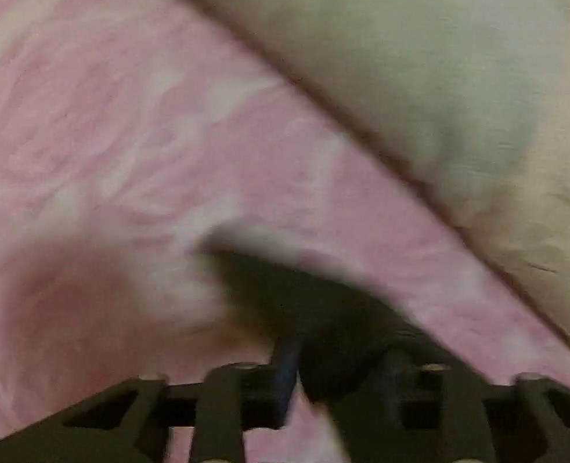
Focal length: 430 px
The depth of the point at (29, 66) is 230 millimetres.
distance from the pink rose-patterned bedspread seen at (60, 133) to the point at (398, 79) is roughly 201 millimetres
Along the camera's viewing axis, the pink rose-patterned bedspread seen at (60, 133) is 231 millimetres out.
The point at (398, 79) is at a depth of 230 millimetres.
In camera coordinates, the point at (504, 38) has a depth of 234 millimetres.
